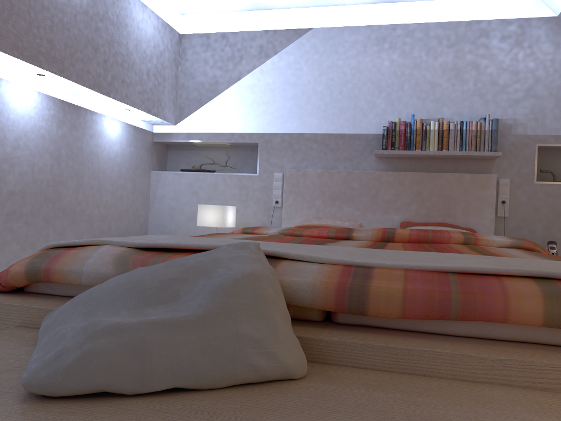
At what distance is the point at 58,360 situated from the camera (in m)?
0.77

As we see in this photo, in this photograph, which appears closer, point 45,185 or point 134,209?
point 45,185

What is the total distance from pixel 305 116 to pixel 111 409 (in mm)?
3597

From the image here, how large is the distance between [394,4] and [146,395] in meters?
3.91

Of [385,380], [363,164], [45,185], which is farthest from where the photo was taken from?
[363,164]

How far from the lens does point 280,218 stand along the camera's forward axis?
416cm

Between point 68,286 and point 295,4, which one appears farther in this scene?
point 295,4

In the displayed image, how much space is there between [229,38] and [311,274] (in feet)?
11.9

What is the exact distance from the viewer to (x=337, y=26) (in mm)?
4073

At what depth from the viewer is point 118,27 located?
348 centimetres

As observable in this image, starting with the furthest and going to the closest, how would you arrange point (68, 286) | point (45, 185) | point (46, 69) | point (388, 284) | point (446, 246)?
point (45, 185) → point (46, 69) → point (446, 246) → point (68, 286) → point (388, 284)

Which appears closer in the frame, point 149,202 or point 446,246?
point 446,246

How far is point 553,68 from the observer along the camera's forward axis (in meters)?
3.67

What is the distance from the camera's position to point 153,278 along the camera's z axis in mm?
984

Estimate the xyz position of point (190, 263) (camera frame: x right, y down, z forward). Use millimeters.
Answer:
(-191, 112, 1031)

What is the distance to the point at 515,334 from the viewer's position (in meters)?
1.04

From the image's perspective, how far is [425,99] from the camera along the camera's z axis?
12.8ft

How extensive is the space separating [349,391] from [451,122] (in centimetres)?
338

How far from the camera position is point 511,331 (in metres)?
1.04

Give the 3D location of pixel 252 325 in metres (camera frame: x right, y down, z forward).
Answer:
(-0.05, 0.21, 0.90)

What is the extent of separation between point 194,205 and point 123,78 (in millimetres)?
1269

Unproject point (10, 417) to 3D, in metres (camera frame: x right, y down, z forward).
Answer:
(-0.38, 0.29, 0.69)

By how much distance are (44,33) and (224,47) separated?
1.81m
